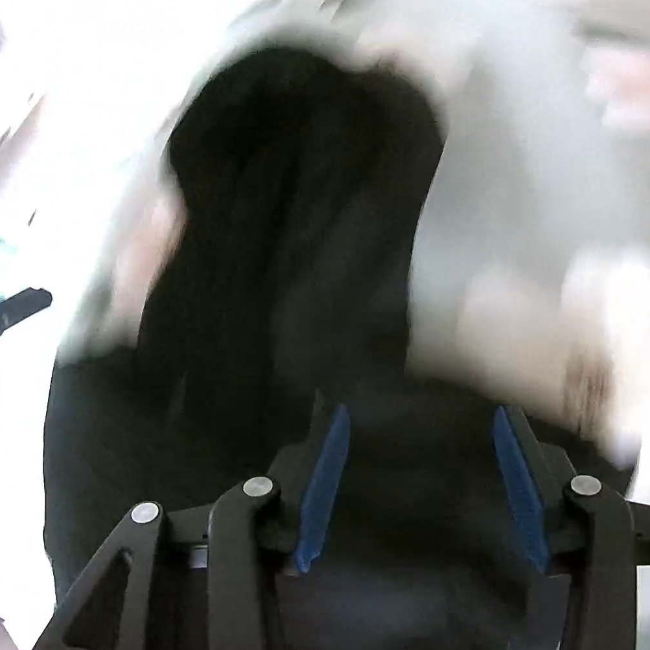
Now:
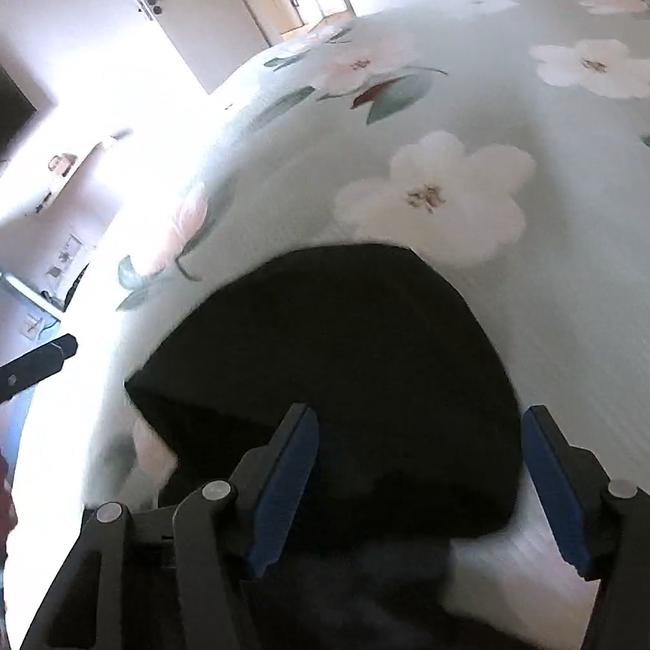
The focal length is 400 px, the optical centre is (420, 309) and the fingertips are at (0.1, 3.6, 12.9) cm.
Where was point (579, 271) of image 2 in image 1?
[510, 111]
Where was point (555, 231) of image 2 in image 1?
[491, 85]
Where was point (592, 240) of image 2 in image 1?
[523, 92]
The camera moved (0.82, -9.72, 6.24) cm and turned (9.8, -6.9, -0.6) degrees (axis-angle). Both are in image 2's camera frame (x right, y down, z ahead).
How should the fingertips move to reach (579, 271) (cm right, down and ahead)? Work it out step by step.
In image 1: (510, 111)
Lens distortion: too large to triangulate
Depth by eye: about 28.7 cm
Right of the camera: about 12.1 cm
Down from the camera: about -2.9 cm
Offset = (right, down, depth) - fingertips = (12.1, -2.9, 28.7) - (0.1, 3.6, 12.9) = (12.0, -6.5, 15.8) cm
Would closing now pinch that exact spot? no
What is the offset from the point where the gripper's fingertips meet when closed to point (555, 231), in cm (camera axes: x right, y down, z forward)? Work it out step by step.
In image 1: (491, 85)
Lens distortion: too large to triangulate
Depth by eye: about 31.2 cm
Right of the camera: about 11.1 cm
Down from the camera: about -6.5 cm
Offset = (right, down, depth) - fingertips = (11.1, -6.5, 31.2) - (0.1, 3.6, 12.9) = (11.0, -10.1, 18.3) cm
Would closing now pinch that exact spot? no
